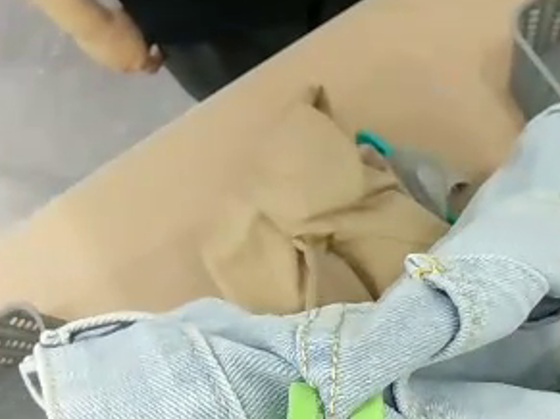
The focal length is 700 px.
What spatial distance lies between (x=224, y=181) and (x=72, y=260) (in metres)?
0.17

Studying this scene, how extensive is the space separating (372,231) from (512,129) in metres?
0.18

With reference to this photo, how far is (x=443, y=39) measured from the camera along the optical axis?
63.0cm

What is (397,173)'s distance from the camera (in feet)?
1.81

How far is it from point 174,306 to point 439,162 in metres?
0.27

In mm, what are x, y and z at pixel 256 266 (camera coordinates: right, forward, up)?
(-19, 572, -47)

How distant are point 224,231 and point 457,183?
19.3cm

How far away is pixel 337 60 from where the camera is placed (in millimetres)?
645

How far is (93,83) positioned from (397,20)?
1208 millimetres

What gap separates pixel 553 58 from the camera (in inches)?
23.72

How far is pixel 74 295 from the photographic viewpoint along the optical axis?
0.66m

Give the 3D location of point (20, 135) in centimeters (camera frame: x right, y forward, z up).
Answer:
(-66.9, 170.8, 18.2)

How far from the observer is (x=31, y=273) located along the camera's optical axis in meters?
0.67

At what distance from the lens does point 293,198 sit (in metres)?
0.54

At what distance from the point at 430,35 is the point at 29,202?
129.7 cm

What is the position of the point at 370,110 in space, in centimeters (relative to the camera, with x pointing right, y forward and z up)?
(8.2, 63.0, 9.0)

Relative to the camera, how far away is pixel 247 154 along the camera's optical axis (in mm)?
646

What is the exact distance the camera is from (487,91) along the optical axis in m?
0.61
